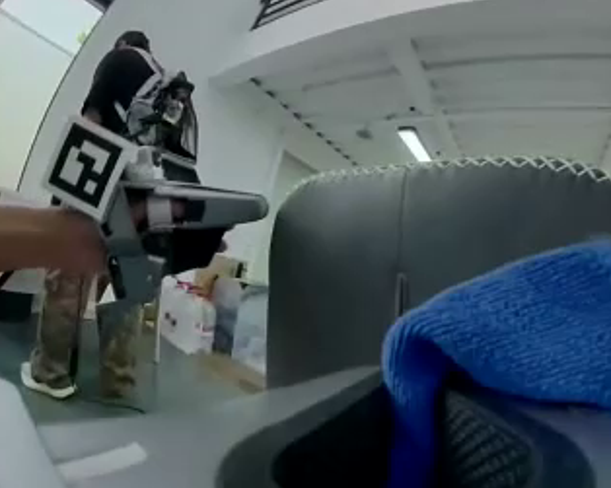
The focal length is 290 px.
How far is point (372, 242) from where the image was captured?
211 mm

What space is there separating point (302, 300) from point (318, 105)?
349.0cm

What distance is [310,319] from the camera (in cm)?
26.0

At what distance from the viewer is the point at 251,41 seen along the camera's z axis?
2567 mm

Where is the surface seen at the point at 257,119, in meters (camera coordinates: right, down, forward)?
(-0.609, -1.420, 3.407)

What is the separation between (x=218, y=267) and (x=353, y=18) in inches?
103.37

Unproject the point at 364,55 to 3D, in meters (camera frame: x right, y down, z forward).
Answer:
(0.412, -1.637, 2.255)

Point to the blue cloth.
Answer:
(549, 329)

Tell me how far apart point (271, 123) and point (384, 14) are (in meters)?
2.175

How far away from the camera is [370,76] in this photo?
8.223 ft

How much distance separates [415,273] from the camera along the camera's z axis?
185 mm

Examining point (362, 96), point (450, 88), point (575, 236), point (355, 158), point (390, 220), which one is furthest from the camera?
point (355, 158)

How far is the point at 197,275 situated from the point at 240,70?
6.506 feet

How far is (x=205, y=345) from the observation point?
2.731 m

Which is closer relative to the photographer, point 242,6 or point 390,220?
point 390,220

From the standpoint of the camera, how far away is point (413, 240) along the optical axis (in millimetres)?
186

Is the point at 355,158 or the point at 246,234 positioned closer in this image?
the point at 246,234

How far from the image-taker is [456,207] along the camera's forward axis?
164 mm
